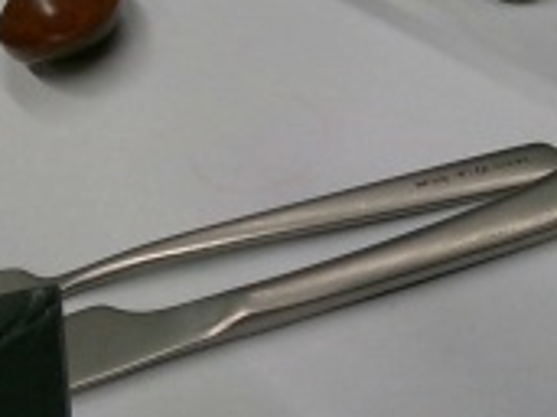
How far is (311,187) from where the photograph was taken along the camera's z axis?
184 mm

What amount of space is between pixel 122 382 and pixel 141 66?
0.376ft

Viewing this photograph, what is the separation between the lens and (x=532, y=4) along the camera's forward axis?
218mm

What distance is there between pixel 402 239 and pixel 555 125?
0.182 ft

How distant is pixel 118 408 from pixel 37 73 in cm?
13.4

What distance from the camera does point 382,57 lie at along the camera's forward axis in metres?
0.21

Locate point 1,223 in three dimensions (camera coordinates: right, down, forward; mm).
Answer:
(-74, 4, 197)

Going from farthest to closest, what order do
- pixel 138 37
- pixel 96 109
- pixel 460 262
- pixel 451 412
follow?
pixel 138 37 → pixel 96 109 → pixel 460 262 → pixel 451 412

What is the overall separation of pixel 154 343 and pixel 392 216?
6.4cm

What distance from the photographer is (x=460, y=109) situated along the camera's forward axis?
7.56 inches

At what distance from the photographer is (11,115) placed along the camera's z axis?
0.753 feet

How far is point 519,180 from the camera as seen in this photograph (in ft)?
0.56

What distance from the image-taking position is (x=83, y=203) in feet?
0.64

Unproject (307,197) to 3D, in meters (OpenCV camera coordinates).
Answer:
(0.008, -0.003, 0.182)

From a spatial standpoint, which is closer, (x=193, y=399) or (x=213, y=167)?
(x=193, y=399)

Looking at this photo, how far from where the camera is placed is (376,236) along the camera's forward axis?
0.17 metres

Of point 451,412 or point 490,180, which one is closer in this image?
point 451,412

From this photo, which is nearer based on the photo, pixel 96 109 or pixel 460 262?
pixel 460 262

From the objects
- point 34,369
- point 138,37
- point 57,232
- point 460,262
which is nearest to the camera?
point 34,369

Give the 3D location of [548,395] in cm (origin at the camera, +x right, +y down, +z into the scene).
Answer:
(5.3, 3.7, 13.3)

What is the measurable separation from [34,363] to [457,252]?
106mm

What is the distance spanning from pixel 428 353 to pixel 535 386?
2.2cm

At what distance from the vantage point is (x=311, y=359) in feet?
0.49
